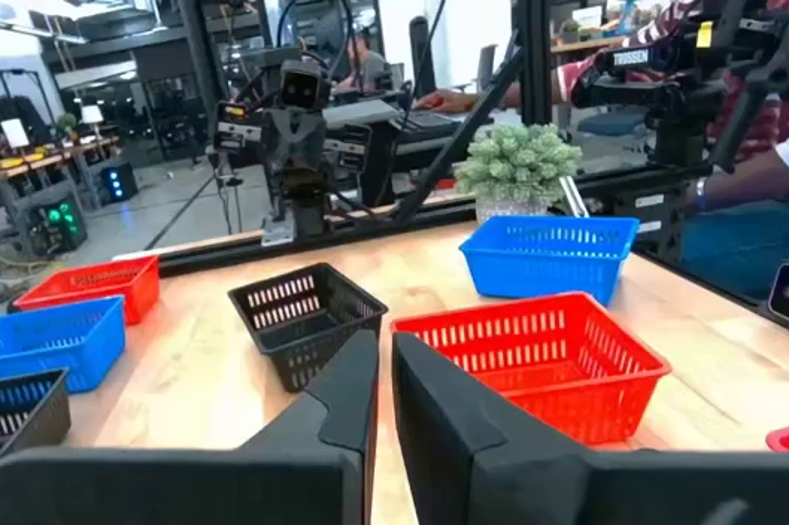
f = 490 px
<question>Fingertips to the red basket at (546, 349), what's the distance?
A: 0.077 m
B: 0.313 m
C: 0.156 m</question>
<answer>B: 0.313 m</answer>
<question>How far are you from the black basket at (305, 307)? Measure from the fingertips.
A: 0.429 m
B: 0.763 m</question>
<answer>A: 0.429 m</answer>
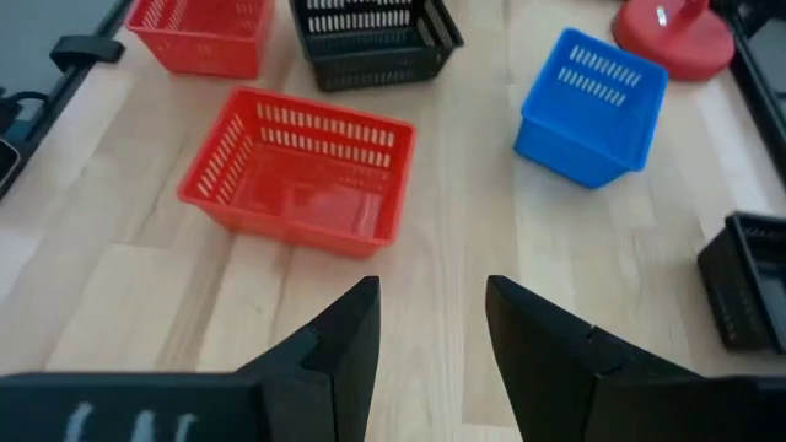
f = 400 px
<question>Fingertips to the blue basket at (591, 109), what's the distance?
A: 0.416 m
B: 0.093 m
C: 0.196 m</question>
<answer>A: 0.416 m</answer>
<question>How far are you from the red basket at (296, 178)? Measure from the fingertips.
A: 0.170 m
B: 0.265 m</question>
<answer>B: 0.265 m</answer>
